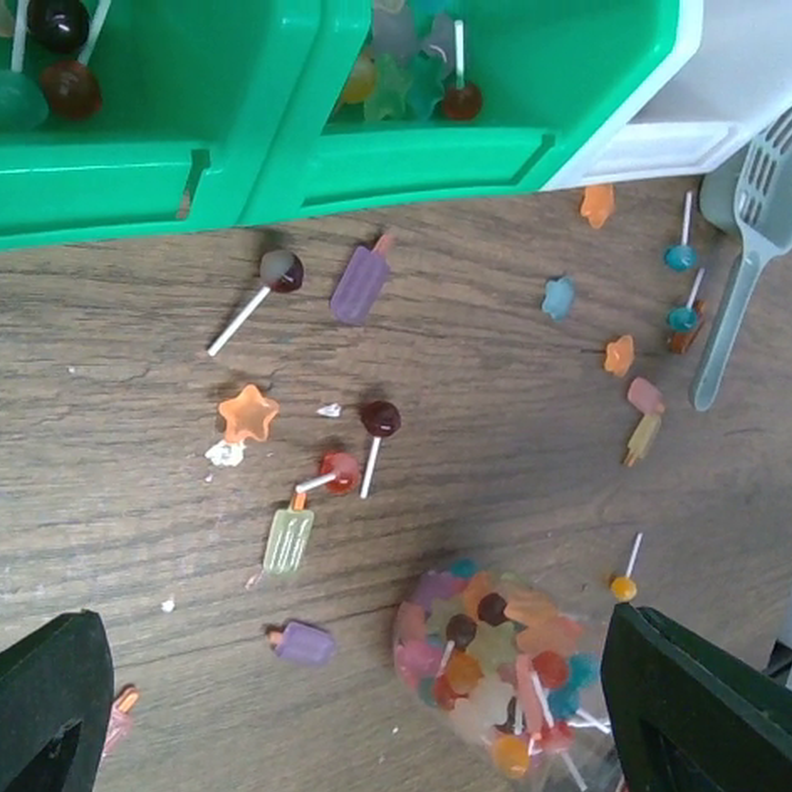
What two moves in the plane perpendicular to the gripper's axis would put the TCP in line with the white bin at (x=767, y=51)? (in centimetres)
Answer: It's 16.7 centimetres right and 9.2 centimetres up in the gripper's frame.
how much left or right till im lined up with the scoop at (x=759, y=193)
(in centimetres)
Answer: Approximately 24.4 centimetres right.
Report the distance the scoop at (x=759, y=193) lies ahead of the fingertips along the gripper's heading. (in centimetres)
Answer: The scoop at (x=759, y=193) is 34.0 centimetres ahead.
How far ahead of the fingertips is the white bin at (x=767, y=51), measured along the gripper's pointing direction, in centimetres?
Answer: Approx. 22.9 centimetres.
